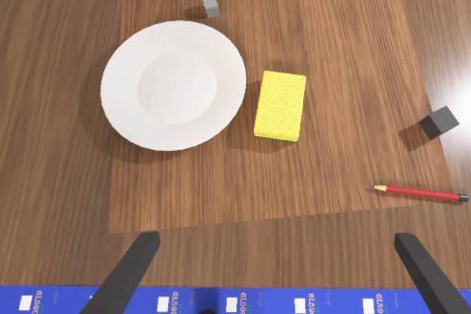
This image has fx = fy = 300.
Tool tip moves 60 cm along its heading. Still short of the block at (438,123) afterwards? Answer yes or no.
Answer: No
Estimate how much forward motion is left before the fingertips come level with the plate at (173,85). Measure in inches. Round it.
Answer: Roughly 13 in.
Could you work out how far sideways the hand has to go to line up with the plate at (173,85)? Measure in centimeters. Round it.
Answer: Around 14 cm to the left.
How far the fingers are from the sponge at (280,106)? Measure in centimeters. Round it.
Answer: Something like 29 cm.
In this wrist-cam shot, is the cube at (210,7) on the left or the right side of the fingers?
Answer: The cube at (210,7)? left.
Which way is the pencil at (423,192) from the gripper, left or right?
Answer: My answer: right.
